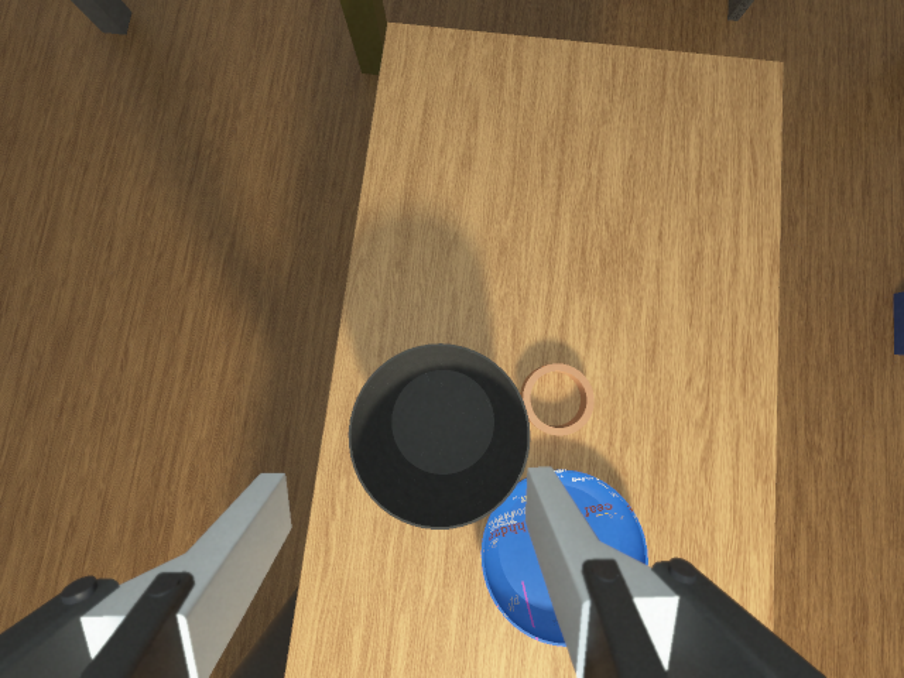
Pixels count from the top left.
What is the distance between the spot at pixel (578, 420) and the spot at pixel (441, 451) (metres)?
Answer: Approx. 0.190m.
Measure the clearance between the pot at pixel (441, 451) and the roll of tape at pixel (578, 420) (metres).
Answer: Approx. 0.029m.
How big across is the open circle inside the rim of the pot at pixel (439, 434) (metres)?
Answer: Approx. 0.187m.
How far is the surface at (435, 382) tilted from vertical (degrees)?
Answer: Approx. 90°.
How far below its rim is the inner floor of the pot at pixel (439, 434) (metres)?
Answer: Approx. 0.124m.
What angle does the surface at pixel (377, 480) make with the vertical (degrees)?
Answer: Approx. 5°.
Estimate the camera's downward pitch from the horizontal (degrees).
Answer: Approx. 83°.
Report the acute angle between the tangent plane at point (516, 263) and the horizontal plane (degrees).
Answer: Approx. 0°.
